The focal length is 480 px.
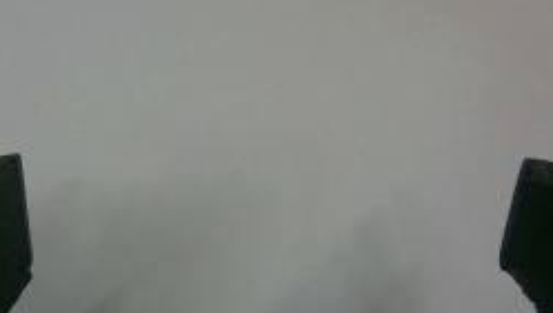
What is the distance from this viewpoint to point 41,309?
0.11 metres

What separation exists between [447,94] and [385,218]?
0.07 metres

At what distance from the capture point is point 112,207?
13.4cm

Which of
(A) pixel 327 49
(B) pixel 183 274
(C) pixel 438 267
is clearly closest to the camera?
(B) pixel 183 274

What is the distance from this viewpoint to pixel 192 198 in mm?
143

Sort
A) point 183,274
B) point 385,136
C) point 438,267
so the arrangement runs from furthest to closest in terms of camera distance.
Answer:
point 385,136, point 438,267, point 183,274

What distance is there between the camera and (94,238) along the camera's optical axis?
0.416 ft

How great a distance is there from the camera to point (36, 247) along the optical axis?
4.75 inches

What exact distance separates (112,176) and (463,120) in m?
0.14

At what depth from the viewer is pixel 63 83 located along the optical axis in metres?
0.16

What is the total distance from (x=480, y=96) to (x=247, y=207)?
122 millimetres

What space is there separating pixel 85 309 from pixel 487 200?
0.448 feet

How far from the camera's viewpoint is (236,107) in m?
0.17

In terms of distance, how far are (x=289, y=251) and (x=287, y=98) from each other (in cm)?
6.3

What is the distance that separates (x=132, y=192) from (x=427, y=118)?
11.8cm

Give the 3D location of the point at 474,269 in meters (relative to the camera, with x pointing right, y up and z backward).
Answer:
(0.060, -0.035, -0.157)

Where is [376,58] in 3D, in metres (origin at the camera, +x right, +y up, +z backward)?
(0.041, 0.041, -0.210)

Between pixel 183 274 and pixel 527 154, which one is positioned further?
pixel 527 154

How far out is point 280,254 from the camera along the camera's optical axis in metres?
0.14

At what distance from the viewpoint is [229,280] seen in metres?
0.13

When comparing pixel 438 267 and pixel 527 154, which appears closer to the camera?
pixel 438 267

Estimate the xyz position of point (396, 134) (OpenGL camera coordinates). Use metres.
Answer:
(0.044, 0.008, -0.185)

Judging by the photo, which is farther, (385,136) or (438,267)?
(385,136)
